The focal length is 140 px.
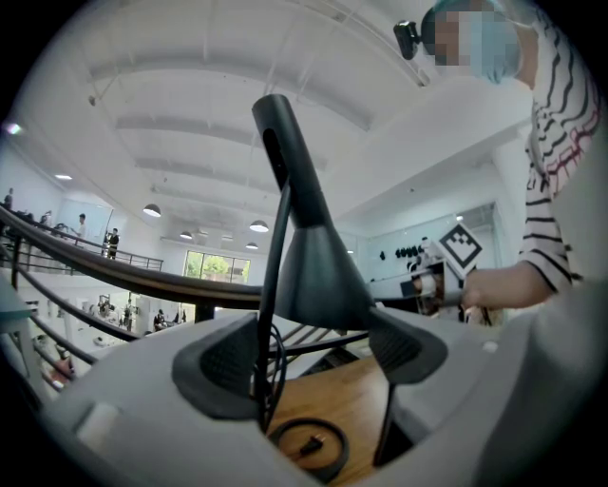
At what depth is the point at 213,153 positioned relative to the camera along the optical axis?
308.9 centimetres

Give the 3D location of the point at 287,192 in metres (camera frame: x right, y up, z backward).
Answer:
(-0.022, 0.052, -0.144)

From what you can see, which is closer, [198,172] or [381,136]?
[381,136]

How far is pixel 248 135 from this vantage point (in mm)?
2800

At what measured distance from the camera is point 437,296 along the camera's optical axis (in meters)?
0.144

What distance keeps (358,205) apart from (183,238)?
7496 millimetres

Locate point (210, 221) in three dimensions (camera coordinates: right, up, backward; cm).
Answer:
(-462.9, 97.8, -597.6)

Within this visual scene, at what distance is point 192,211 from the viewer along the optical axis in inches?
203.19

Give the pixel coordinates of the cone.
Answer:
[318, 271]

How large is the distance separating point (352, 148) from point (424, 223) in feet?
8.568

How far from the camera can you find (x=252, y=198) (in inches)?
191.09

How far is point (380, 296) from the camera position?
15.9cm

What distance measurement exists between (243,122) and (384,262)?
5.275 meters

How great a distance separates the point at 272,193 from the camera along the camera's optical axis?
4.665 m

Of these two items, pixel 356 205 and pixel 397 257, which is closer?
pixel 356 205

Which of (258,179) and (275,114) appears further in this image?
(258,179)

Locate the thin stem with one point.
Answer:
(266,312)

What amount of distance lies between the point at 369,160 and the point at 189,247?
7721mm

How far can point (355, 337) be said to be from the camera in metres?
0.652
